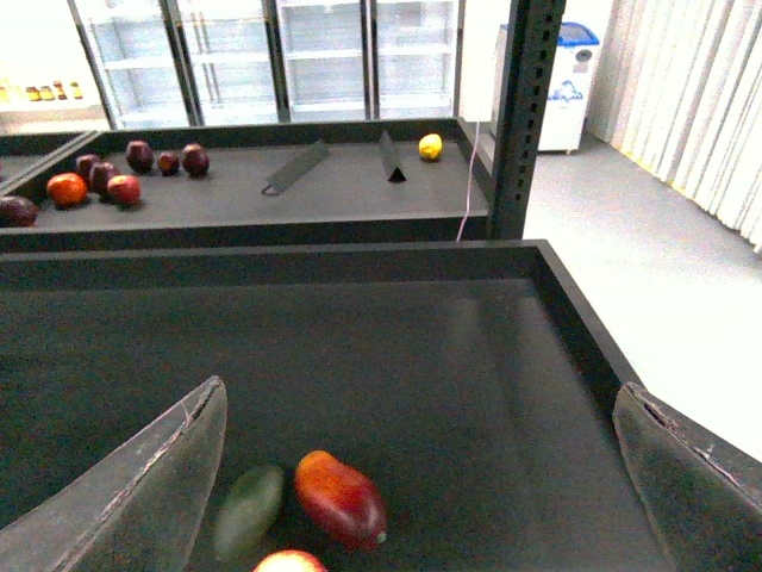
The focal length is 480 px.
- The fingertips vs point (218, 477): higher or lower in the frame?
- Higher.
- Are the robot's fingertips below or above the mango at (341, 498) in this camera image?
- Above.
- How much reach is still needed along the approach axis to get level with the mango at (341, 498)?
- About 0.222 metres.
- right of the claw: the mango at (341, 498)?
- no
